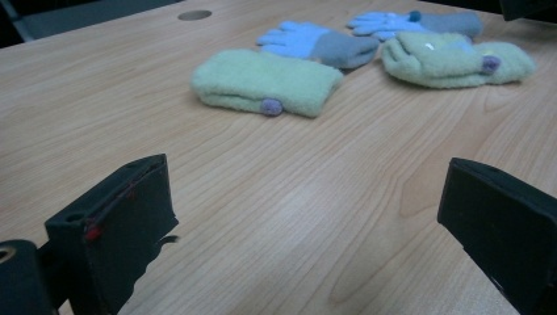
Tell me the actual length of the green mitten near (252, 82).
Approx. 10.7 centimeters.

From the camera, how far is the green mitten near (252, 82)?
Approx. 22.0 centimeters.

